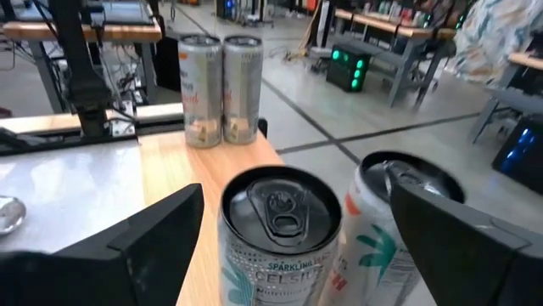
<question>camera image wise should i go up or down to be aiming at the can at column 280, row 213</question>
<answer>down</answer>
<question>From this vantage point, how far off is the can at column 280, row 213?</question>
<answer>12.9 cm</answer>
